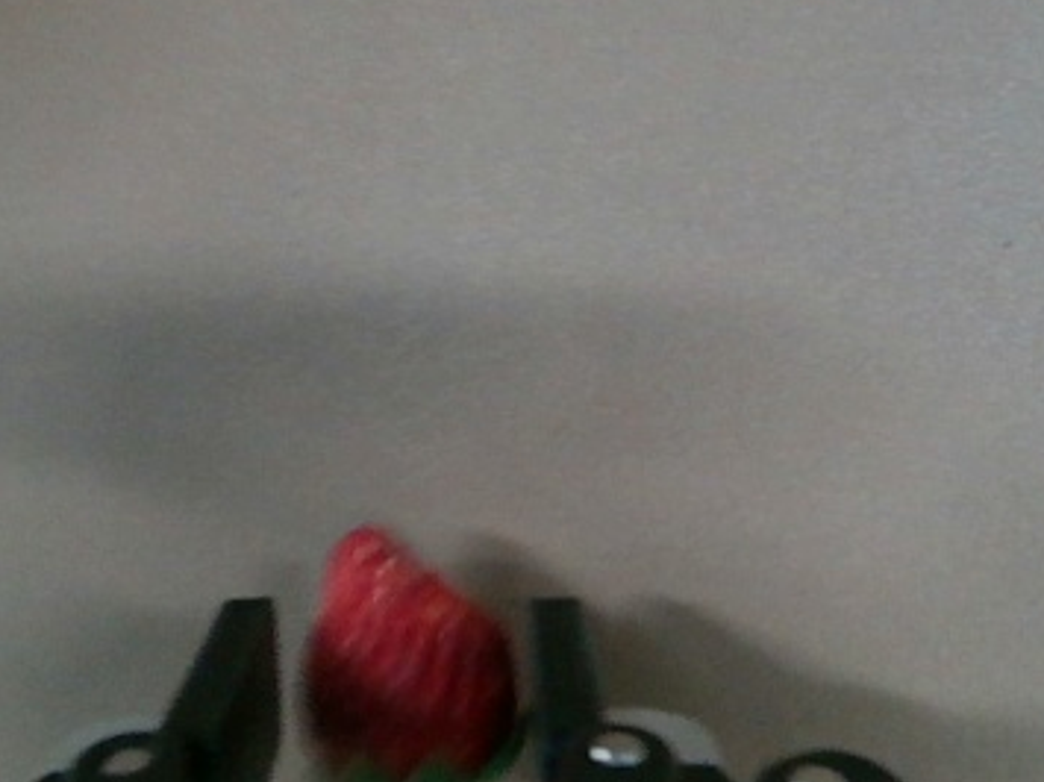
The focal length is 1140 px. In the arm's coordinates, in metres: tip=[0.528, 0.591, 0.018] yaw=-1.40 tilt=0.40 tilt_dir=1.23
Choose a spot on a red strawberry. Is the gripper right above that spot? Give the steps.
Red strawberry: pixel (413, 695)
Spot straight below the gripper: (400, 659)
Gap right in the picture ≈ 0.012 m
Gap up in the picture ≈ 0.003 m
Picture right, in the arm's axes = (cos(yaw), sin(yaw)) = (cos(-1.40), sin(-1.40)) = (0.170, -0.985)
Picture up, in the arm's axes = (-sin(yaw), cos(yaw)) = (0.985, 0.170)
Move = gap right · picture right + gap up · picture up = 0.012 · (0.170, -0.985) + 0.003 · (0.985, 0.170) = (0.005, -0.011) m
Goal = tip + move = (0.528, 0.591) + (0.005, -0.011) = (0.533, 0.580) m
Length of the move = √(0.005² + (-0.011)²) = 0.012 m
Lined up (within 0.02 m)? 0.012 < 0.02, so yes
